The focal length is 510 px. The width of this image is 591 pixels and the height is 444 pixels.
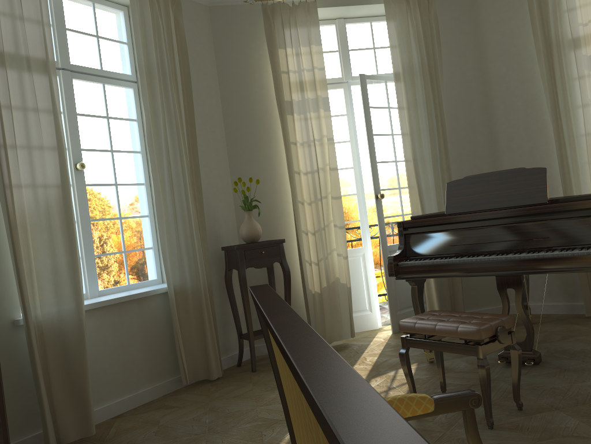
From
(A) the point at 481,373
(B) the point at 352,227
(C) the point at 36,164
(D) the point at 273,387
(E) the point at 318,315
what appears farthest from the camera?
(B) the point at 352,227

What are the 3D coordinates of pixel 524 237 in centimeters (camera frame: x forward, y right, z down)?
(351, 157, 10)

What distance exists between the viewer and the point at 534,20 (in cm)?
499

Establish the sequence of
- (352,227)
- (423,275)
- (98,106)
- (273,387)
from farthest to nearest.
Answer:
(352,227) > (98,106) > (273,387) > (423,275)

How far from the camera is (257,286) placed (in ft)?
4.42

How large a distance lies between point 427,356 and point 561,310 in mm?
1955

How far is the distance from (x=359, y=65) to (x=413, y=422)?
390 cm

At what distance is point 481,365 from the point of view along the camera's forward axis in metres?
2.76

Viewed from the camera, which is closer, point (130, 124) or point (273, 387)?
point (273, 387)

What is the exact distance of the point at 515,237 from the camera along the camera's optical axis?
3.55m

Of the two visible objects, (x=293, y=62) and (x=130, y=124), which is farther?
(x=293, y=62)

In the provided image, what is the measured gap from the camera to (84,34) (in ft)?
14.1

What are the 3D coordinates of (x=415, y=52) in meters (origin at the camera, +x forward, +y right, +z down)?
(5.22, 1.23, -1.73)

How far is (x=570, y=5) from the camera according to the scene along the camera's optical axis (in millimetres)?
4793

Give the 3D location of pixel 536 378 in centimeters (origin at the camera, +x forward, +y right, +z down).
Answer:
(345, 162, 106)

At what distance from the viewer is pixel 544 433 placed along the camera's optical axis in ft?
8.69

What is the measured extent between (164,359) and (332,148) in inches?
97.9

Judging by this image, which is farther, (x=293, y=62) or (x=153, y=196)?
(x=293, y=62)

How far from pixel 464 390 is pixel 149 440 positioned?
244 cm

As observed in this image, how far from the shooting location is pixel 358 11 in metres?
5.45

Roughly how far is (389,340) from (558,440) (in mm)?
2464

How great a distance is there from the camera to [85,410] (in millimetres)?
3349

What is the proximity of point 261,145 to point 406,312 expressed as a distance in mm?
2298
